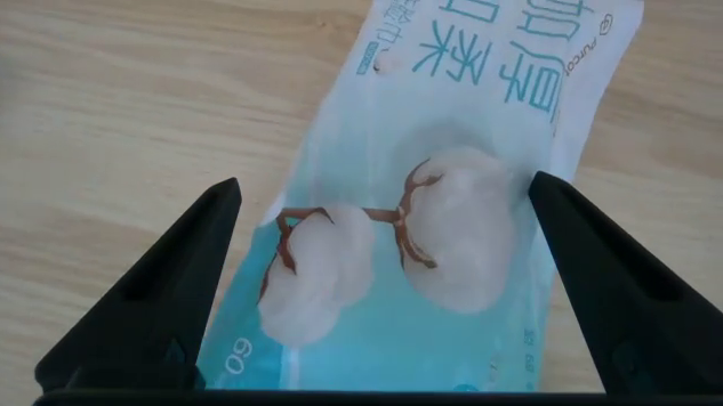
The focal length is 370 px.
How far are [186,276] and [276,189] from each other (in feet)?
0.397

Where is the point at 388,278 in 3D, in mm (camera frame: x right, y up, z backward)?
(9, -24, -118)

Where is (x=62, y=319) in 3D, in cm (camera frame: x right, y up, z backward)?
(-15.2, -6.0, -19.0)

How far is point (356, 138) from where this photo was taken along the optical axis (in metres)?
0.132

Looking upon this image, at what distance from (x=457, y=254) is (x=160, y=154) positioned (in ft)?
0.579

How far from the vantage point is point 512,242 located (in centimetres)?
12.0

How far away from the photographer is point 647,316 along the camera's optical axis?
0.071m

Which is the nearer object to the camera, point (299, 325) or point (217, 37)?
point (299, 325)

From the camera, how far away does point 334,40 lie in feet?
0.731

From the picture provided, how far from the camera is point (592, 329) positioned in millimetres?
88

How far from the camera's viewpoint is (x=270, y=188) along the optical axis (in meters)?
0.201

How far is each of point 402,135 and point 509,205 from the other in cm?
4.3

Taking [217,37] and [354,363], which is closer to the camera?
[354,363]

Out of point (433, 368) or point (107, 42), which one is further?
point (107, 42)

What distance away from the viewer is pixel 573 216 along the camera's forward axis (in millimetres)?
97

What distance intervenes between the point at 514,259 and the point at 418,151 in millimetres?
47

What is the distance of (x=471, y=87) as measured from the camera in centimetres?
13.3
